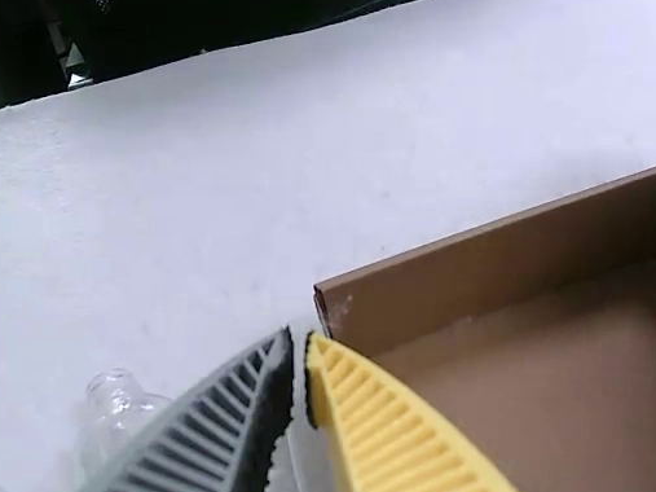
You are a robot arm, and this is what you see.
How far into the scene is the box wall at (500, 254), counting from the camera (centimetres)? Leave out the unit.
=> 21.7
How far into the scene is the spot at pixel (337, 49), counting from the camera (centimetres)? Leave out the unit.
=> 41.7
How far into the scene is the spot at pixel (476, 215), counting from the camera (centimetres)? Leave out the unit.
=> 29.3
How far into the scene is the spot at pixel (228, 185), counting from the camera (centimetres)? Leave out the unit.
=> 32.6
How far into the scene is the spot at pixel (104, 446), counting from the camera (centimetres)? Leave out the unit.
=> 22.6
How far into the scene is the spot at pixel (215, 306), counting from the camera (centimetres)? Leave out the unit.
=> 26.8
